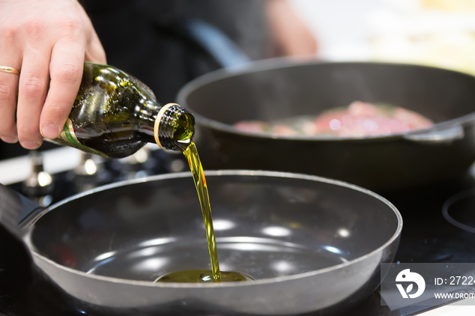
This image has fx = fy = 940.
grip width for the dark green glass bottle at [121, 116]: 2.2 inches
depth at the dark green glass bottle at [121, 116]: 25.2 inches
